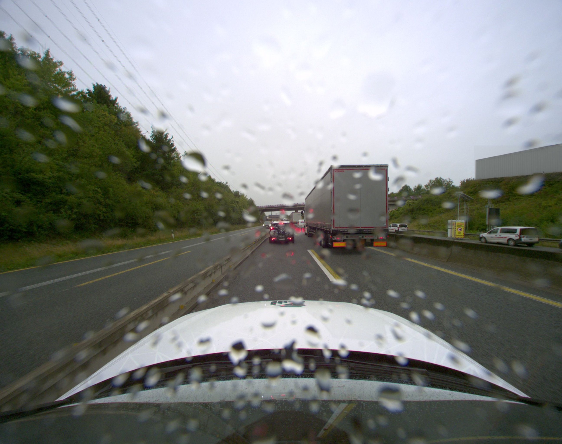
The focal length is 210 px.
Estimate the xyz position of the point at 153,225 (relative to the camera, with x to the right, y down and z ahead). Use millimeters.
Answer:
(-11895, 393, 19057)

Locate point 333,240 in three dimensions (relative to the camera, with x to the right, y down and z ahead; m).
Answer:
(2.15, 0.88, 9.28)

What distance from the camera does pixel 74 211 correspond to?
1311 centimetres

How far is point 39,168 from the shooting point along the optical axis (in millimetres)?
10980

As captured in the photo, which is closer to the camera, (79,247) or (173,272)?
(173,272)

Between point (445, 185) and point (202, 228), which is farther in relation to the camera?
point (445, 185)

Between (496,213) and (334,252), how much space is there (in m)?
29.9

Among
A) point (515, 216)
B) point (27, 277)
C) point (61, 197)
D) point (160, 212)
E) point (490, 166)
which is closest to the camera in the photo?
point (27, 277)

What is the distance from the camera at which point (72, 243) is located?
1219 cm

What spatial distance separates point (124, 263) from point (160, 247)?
5.45 meters

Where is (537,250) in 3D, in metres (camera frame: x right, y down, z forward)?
(6.19, 0.72, 5.15)

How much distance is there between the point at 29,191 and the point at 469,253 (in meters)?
20.6

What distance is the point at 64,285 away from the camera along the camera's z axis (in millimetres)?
5216

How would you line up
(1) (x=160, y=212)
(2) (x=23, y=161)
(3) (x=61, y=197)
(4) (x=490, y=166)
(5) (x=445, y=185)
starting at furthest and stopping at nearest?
(4) (x=490, y=166) > (5) (x=445, y=185) > (1) (x=160, y=212) > (3) (x=61, y=197) > (2) (x=23, y=161)

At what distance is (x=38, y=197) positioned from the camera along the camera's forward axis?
1084 centimetres

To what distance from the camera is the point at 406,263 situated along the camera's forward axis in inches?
295

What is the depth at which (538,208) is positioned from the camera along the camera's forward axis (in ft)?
90.0

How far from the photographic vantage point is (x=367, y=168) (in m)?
9.12

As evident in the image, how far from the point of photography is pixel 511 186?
34.8 m

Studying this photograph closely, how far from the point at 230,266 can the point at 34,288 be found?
14.9 feet

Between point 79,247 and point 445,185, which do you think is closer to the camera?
point 79,247

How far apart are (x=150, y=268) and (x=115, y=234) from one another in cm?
1160

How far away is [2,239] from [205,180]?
40750 millimetres
